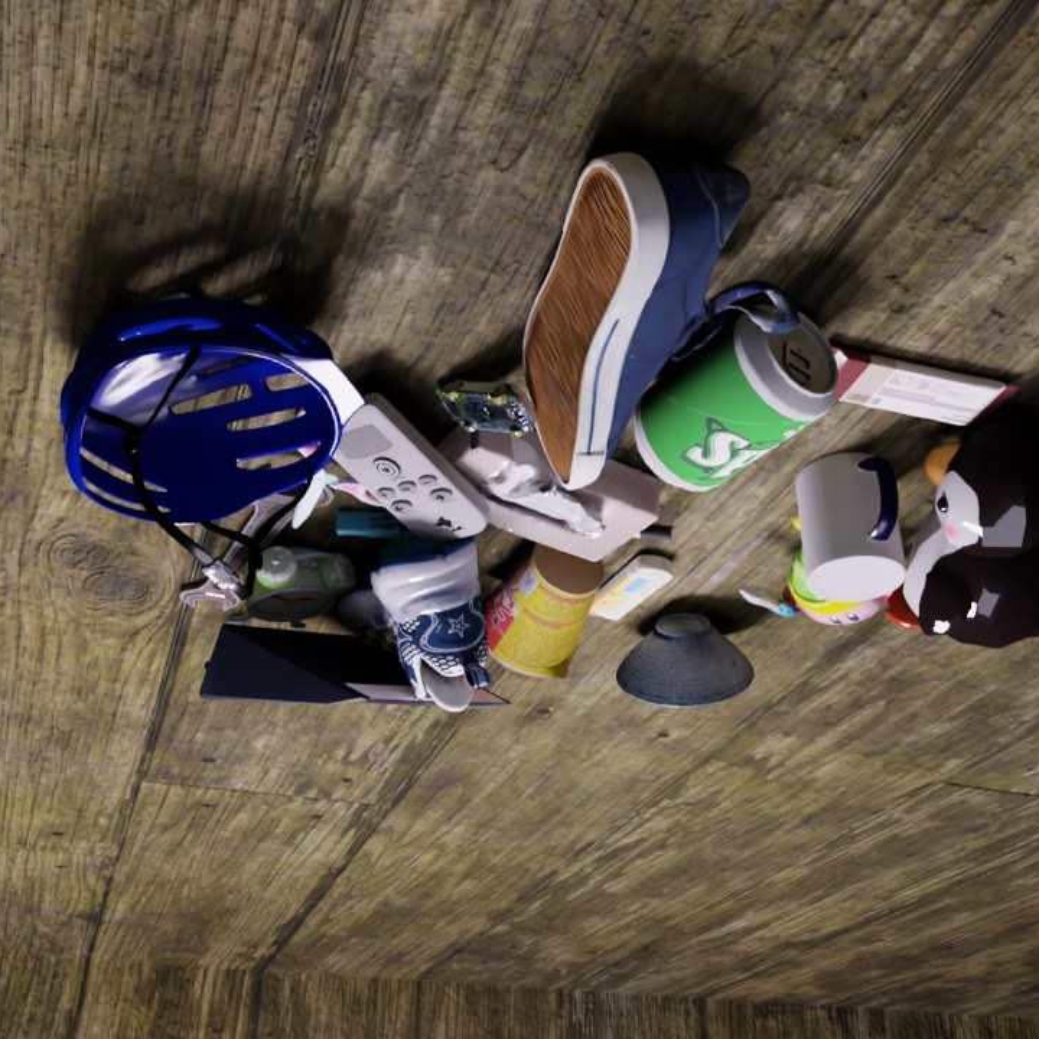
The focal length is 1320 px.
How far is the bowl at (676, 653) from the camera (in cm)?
130.2
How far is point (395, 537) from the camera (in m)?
1.128
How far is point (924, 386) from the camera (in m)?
0.979
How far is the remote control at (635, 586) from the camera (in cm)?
125.4
